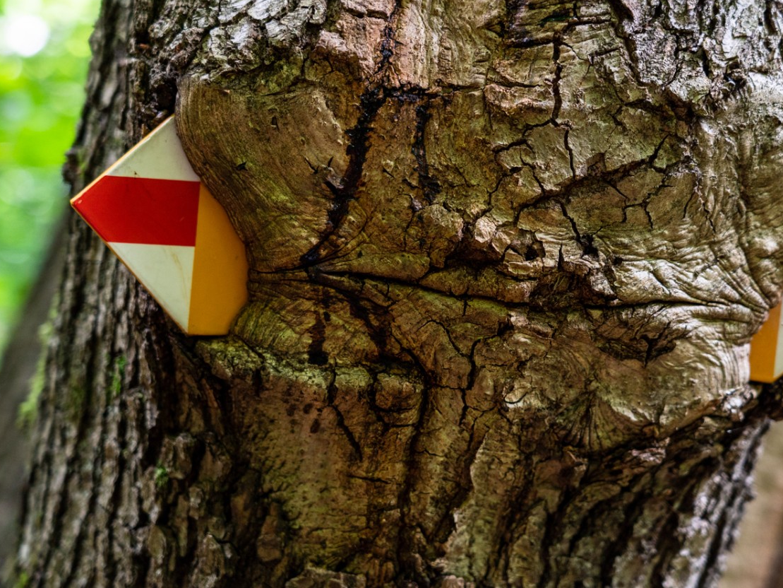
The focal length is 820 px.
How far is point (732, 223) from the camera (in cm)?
38.8
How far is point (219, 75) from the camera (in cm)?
36.0
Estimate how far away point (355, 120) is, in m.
0.363
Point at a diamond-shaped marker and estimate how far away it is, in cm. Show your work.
Position in the image: (170, 233)
Edges: (121, 157), (229, 326)
Span in pixels = √((229 - 121)² + (326 - 157)²) = 201 px
Actual span ≈ 9.5 cm
Distance = focal length · actual span / span in pixels = 820 · 9.5 / 201 = 38.8 cm
